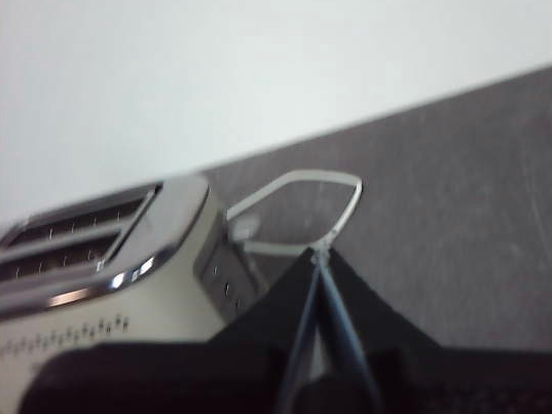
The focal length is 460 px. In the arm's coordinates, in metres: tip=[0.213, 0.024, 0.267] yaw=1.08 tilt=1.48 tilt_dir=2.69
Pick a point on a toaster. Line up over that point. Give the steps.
Toaster: pixel (105, 271)
Spot straight below the gripper: below the image
Gap right in the image ≈ -0.185 m
Gap up in the image ≈ 0.144 m
Image right, in the arm's axes = (cos(yaw), sin(yaw)) = (cos(1.08), sin(1.08)) = (0.471, 0.882)
Image up, in the arm's axes = (-sin(yaw), cos(yaw)) = (-0.882, 0.471)
Move = gap right * image right + gap up * image up = -0.185 * (0.471, 0.882) + 0.144 * (-0.882, 0.471) = (-0.214, -0.095) m
Target = tip + move = (0.213, 0.024) + (-0.214, -0.095) = (-0.001, -0.071) m
Distance to move = sqrt((-0.214)^2 + (-0.095)^2) = 0.234 m
Lined up to begin with (within 0.02 m)? 0.234 >= 0.02, so no
